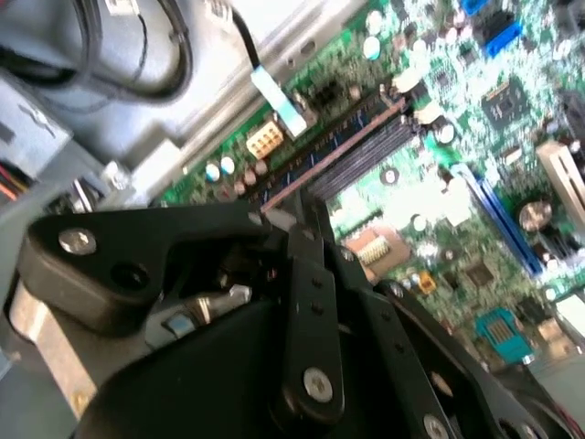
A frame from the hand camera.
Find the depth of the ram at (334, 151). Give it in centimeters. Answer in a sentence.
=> It's 17.7 centimetres away.
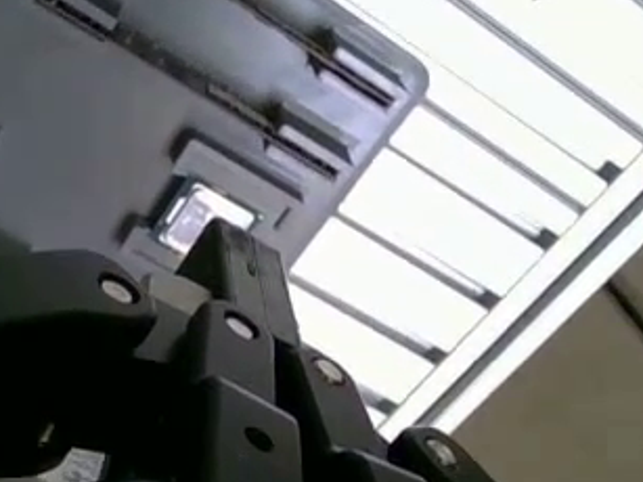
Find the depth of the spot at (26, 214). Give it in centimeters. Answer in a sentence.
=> It's 35.7 centimetres away.
